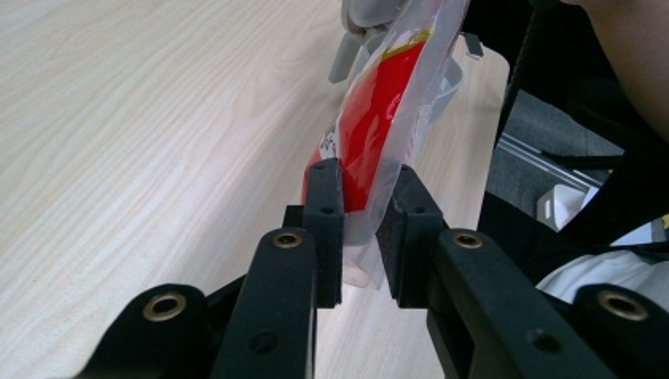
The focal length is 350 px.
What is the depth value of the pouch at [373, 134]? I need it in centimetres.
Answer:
About 9.9 cm
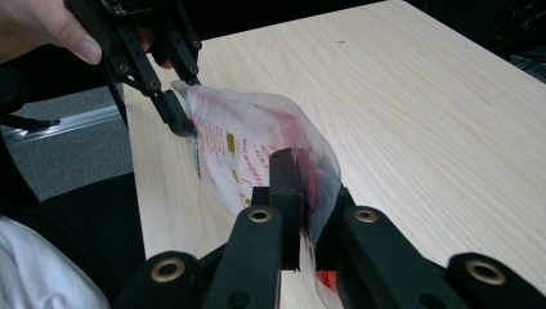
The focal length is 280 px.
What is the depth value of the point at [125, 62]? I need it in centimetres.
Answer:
About 20.1 cm
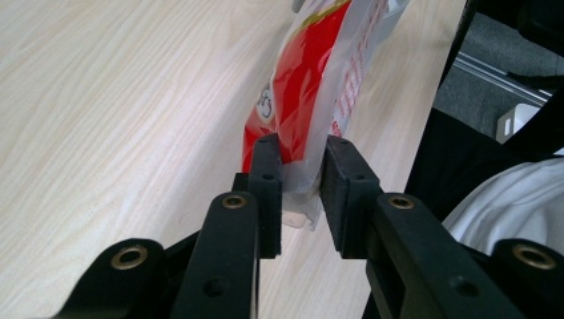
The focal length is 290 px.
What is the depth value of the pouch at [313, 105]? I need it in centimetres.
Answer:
About 9.6 cm
